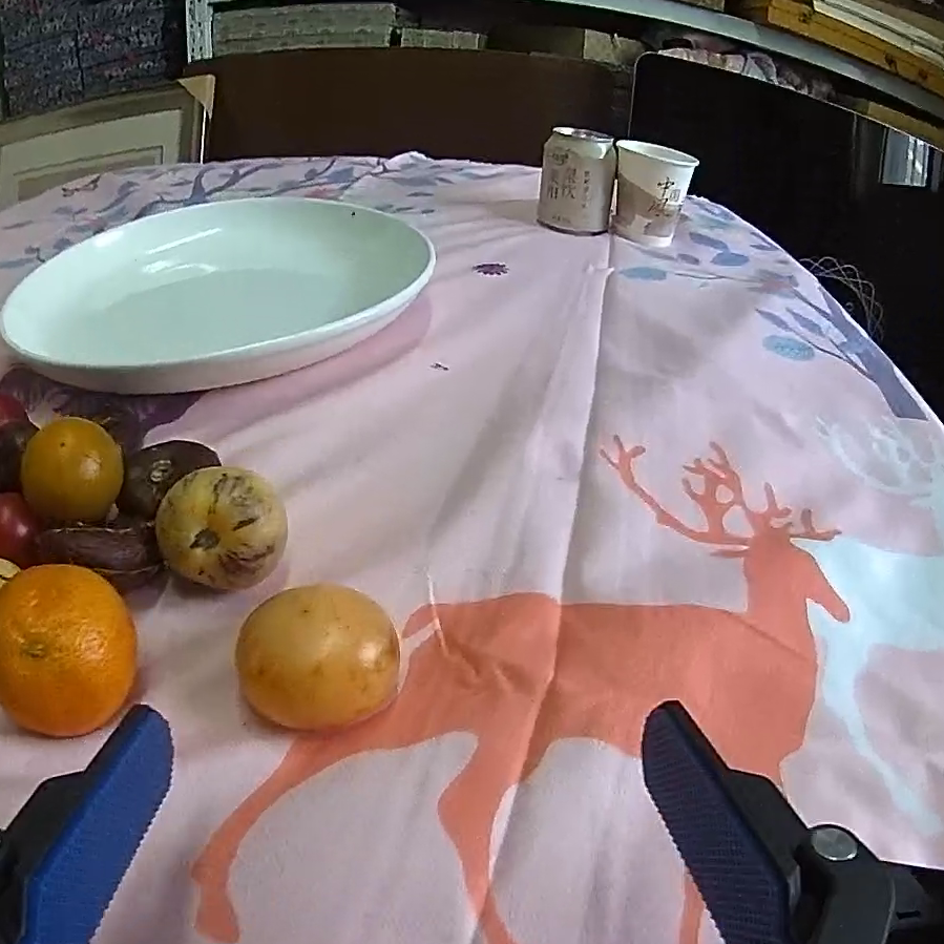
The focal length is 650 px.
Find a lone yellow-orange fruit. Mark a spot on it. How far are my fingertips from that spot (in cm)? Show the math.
Where the fingertips would meet: pixel (415, 713), depth ≈ 12.9 cm
Lone yellow-orange fruit: pixel (319, 658), depth ≈ 15.9 cm
Ahead = object depth − fingertip depth = 15.9 − 12.9 = 3.0 cm
Right of the fingertips ≈ -2.4 cm
Down from the fingertips ≈ -0.6 cm
Straight-line distance = √(ahead² + right² + down²) = √(3.0² + (-2.4)² + (-0.6)²) = 3.9 cm
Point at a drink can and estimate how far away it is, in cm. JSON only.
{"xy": [578, 180], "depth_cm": 47.3}
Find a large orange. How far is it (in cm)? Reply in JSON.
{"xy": [62, 650], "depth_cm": 14.4}
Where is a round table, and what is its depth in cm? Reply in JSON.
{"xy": [615, 470], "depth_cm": 25.5}
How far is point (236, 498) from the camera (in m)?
0.189
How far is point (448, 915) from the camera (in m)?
0.129
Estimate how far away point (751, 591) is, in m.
0.207
